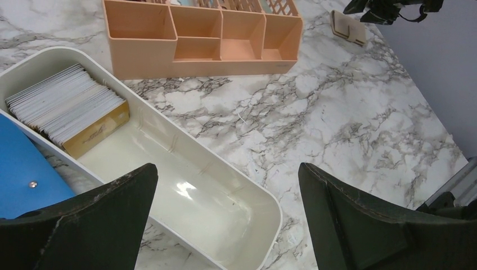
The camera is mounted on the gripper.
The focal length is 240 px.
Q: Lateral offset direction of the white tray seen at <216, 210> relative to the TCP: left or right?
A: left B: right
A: A
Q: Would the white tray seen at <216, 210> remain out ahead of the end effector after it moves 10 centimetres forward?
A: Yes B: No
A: B
